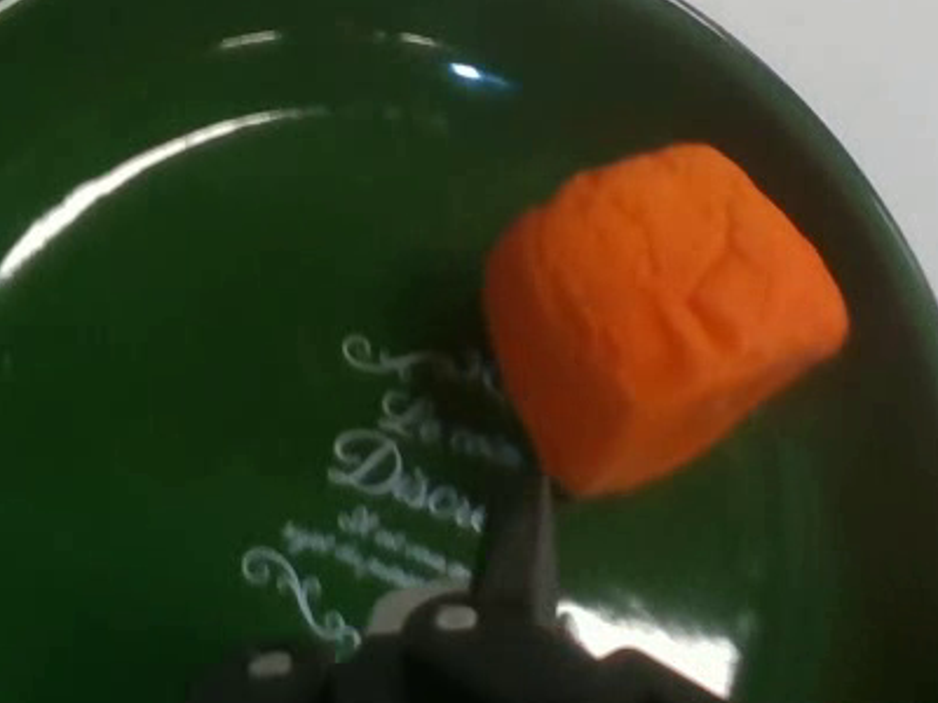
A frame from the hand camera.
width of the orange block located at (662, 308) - 0.06 m
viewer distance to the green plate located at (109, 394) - 0.26 m
